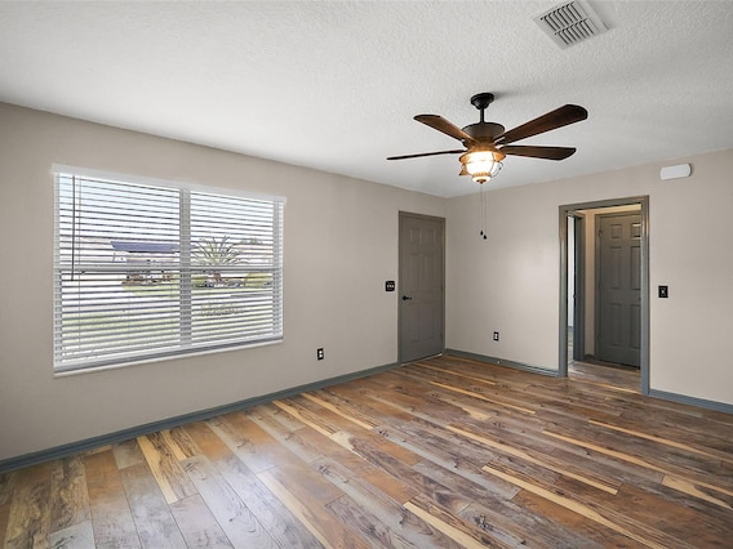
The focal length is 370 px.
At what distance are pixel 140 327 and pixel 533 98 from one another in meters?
3.43

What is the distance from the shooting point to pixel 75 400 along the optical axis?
2728mm

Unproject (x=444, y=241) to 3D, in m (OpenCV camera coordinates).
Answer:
(1.22, -0.52, 5.72)

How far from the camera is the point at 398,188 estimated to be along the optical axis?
5.01m

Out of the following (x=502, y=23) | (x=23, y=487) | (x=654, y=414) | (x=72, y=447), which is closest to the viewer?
(x=502, y=23)

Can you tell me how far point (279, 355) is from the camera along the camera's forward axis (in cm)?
385

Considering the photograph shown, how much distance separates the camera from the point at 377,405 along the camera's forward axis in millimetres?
3666

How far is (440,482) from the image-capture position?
2327 mm

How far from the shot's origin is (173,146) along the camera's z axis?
3.18m

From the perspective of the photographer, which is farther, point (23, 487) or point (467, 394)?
point (467, 394)

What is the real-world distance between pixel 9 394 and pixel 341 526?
241cm

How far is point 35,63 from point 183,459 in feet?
8.55

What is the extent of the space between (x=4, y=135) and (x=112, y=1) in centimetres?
164

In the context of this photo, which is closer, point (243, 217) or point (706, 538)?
point (706, 538)

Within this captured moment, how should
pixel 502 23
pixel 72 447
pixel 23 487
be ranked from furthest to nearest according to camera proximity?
1. pixel 72 447
2. pixel 23 487
3. pixel 502 23

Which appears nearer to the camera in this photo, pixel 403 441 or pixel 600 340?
pixel 403 441

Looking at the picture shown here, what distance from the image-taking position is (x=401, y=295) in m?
5.08

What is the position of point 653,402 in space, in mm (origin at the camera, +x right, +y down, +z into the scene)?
(2898, 1294, 3692)

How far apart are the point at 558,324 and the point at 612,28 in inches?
141

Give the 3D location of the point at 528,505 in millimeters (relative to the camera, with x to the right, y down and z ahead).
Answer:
(925, 1321, 2091)

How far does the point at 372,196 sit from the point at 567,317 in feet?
9.36

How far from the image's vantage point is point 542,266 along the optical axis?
4.69m

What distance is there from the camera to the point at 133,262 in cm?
299
